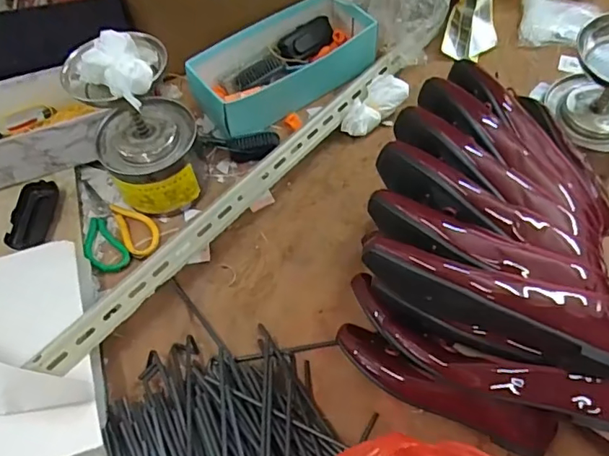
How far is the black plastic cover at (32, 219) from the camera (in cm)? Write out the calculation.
Edges: (42, 180), (22, 250)
Physical size ≈ 10.7 cm
Size in pixels = sqrt((42 - 22)^2 + (250 - 180)^2) = 73 px
Focal length ≈ 530 px
Depth = focal length * physical size / size in pixels = 530 * 10.7 / 73 = 77.7 cm
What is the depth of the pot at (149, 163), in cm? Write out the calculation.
Edges: (151, 96), (151, 215)
Physical size ≈ 17.1 cm
Size in pixels = 215 - 96 = 119 px
Depth = focal length * physical size / size in pixels = 530 * 17.1 / 119 = 76.2 cm
